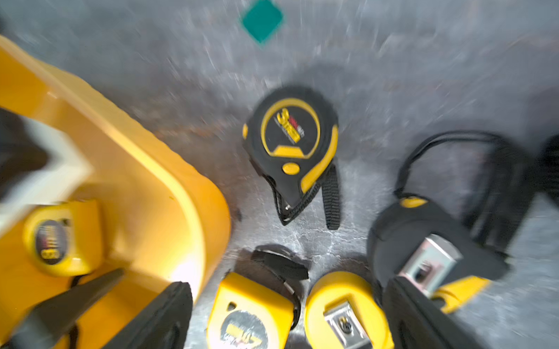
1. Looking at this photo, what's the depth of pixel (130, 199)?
22.0cm
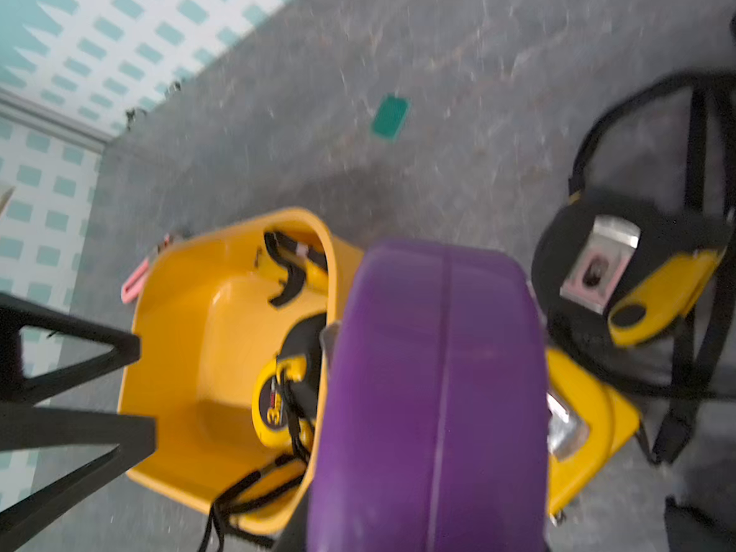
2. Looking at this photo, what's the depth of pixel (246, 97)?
46.7cm
